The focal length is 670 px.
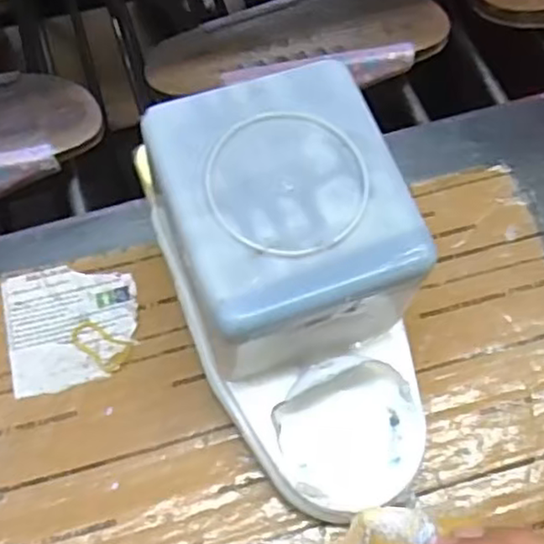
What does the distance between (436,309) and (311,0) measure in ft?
0.909

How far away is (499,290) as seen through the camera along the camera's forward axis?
1.254ft

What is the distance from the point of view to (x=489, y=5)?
510mm

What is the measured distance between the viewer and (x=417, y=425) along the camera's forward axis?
31.8 centimetres

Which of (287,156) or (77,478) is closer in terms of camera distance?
(287,156)

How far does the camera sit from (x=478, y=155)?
1.415ft

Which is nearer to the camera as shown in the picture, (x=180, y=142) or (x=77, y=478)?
(x=180, y=142)

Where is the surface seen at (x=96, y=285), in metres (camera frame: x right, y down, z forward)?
(-0.100, 0.008, 0.386)

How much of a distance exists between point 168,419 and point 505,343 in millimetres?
188

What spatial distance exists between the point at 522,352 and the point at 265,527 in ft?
0.551

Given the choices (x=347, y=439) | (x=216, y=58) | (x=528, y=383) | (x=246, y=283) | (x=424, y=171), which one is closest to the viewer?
(x=246, y=283)

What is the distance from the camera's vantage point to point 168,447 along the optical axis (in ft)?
1.123

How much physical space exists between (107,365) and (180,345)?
0.134 feet

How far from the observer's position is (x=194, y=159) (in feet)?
0.909

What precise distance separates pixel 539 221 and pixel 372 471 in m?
0.192

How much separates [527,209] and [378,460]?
7.43 inches

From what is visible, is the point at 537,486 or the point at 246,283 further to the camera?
the point at 537,486

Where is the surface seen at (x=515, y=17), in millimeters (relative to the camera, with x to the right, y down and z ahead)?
(181, -190, 506)

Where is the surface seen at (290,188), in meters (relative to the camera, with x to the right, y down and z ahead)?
(0.008, -0.034, 0.277)

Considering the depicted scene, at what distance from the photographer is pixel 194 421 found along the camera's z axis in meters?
0.347

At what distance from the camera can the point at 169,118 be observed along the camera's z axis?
0.285 metres

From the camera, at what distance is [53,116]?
0.455m

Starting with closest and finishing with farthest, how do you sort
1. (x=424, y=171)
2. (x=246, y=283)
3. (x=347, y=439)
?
1. (x=246, y=283)
2. (x=347, y=439)
3. (x=424, y=171)
